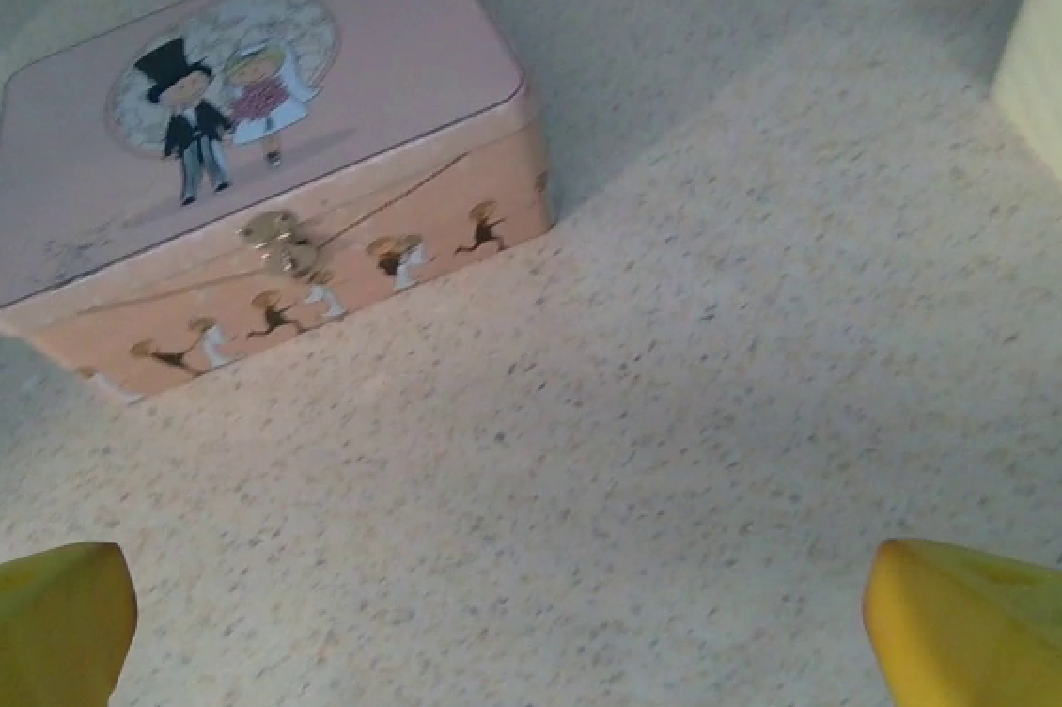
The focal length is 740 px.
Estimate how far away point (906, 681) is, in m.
0.086
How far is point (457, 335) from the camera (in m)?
0.337
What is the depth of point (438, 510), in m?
0.293
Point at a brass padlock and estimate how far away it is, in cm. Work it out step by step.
Location: (271, 232)
Edges: (262, 259), (302, 230)
Span in the image = sqrt((302 - 262)^2 + (259 - 230)^2) = 49 px
Physical span ≈ 2.1 cm
Depth = focal length * physical span / span in the image = 740 * 2.1 / 49 = 31.7 cm
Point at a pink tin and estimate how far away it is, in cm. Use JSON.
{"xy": [305, 140], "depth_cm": 30.4}
